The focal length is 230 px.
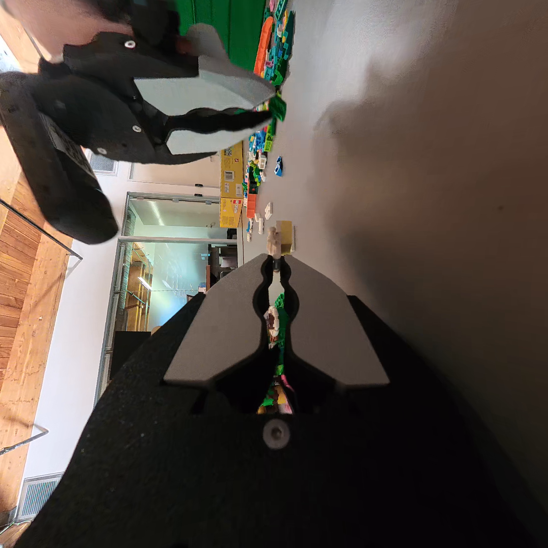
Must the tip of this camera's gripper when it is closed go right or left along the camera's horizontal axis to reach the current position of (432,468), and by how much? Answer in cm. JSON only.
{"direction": "right", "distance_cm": 3.0}

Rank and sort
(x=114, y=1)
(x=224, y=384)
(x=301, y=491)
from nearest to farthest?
(x=301, y=491) → (x=224, y=384) → (x=114, y=1)

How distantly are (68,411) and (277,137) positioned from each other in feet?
14.373

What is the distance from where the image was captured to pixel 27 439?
2.595 m

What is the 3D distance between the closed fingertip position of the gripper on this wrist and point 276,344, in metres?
0.104

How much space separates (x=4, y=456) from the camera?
8.961 ft

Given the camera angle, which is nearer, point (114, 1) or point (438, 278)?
point (438, 278)

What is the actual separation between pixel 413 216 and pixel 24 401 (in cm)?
460.5

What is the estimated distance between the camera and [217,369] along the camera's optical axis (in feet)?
0.217

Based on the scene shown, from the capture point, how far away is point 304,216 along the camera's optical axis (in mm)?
190

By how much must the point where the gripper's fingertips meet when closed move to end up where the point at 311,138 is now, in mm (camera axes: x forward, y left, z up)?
(33, -28, 94)

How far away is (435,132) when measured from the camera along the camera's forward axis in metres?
0.077

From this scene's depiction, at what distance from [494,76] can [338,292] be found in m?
0.076

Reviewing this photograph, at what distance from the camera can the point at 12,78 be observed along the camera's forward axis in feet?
0.477

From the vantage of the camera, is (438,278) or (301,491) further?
(438,278)

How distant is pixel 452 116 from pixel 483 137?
0.047ft

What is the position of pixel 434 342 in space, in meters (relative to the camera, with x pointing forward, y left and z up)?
(0.077, -0.054, -0.023)

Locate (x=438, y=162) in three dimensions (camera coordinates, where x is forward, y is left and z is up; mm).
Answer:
(76, -54, 37)

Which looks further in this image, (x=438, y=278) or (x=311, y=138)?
(x=311, y=138)

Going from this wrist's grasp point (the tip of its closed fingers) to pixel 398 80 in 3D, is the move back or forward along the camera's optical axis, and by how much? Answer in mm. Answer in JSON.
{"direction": "back", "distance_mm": 52}

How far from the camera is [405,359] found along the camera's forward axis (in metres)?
0.070

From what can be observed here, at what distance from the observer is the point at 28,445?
2.851 m

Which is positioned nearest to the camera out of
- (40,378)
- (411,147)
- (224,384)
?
(224,384)

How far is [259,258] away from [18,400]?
456.8 cm

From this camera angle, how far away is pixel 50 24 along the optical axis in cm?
14.4

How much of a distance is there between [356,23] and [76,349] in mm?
4457

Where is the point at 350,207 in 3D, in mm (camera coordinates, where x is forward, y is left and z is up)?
(126, -42, 37)
